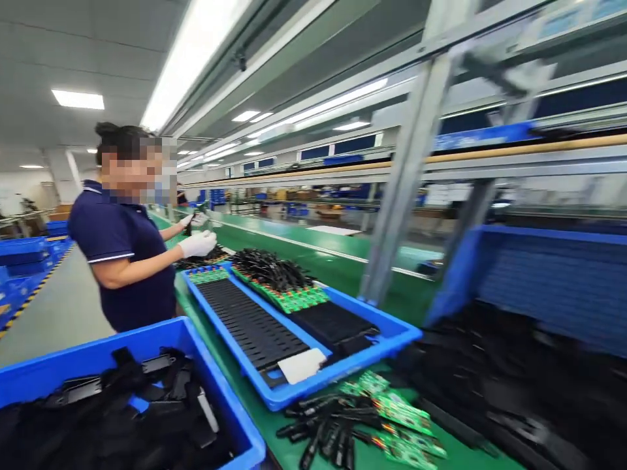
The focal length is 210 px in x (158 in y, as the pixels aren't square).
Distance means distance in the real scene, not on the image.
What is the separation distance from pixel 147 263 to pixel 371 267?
552 mm

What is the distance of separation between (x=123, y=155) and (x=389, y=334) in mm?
866

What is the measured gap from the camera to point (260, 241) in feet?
4.855

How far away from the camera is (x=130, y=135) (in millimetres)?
406

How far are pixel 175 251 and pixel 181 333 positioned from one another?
0.300 metres

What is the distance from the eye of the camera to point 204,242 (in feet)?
1.708

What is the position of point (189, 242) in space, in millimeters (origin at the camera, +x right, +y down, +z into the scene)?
(-313, 28, 492)

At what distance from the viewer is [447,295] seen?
2.044ft

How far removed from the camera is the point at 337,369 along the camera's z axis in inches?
15.72

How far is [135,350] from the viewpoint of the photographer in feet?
1.265

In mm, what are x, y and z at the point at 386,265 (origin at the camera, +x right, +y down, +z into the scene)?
(146, 93, 596)

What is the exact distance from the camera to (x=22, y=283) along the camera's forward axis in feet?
3.439

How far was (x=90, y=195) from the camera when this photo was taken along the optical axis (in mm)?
334

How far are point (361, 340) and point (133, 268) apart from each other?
56.0cm

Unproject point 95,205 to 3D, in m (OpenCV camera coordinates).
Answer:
(-0.491, -0.098, 0.335)

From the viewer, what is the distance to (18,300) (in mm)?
917
